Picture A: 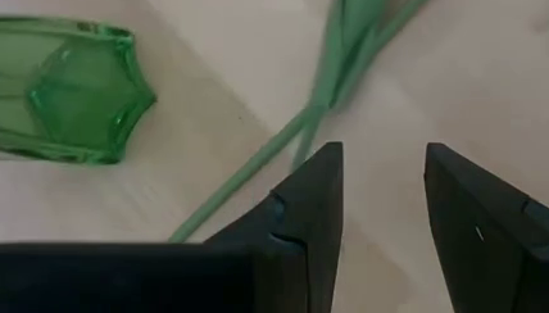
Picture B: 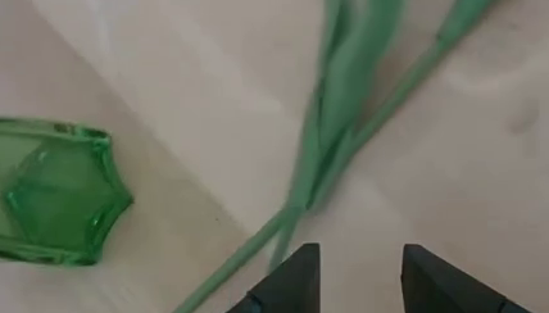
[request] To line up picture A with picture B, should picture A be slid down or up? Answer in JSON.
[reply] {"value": "down"}
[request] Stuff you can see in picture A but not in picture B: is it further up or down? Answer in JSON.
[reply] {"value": "down"}
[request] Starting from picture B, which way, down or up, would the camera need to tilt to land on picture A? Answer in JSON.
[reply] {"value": "down"}
